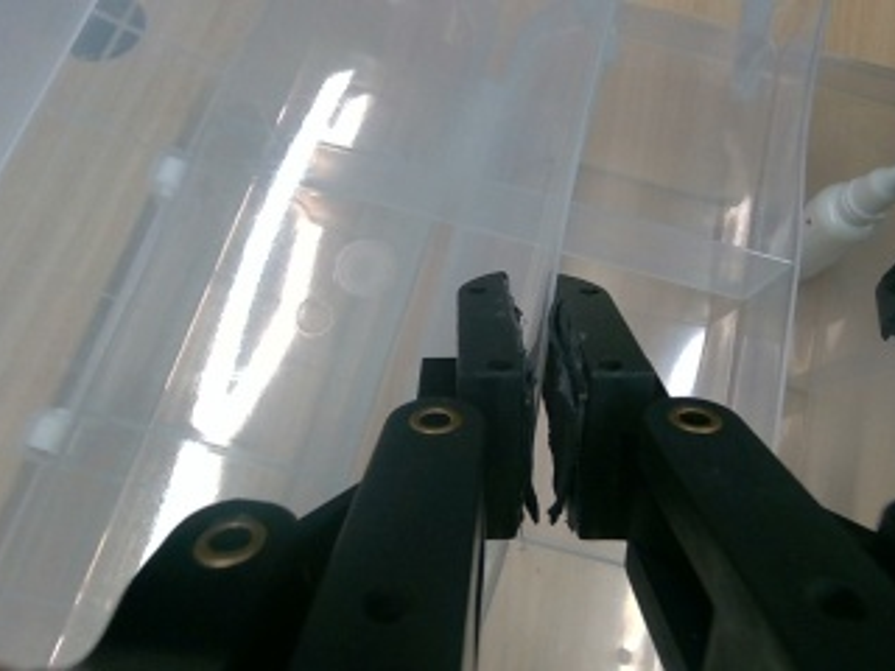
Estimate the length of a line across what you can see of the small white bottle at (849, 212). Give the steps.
True span ≈ 2.7 cm
Edge pixels: (831, 187), (867, 236)
Apparent span = √((867 − 831)² + (236 − 187)²) = 61 px
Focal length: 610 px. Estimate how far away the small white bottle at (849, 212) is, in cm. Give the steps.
Depth = focal length × true span ÷ apparent span = 610 × 2.7 ÷ 61 = 27.0 cm
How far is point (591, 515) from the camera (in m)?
0.089
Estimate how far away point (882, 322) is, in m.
0.246
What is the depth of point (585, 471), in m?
0.086
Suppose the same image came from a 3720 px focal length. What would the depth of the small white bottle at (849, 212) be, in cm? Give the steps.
Depth = focal length × true span ÷ apparent span = 3720 × 2.7 ÷ 61 = 164.7 cm
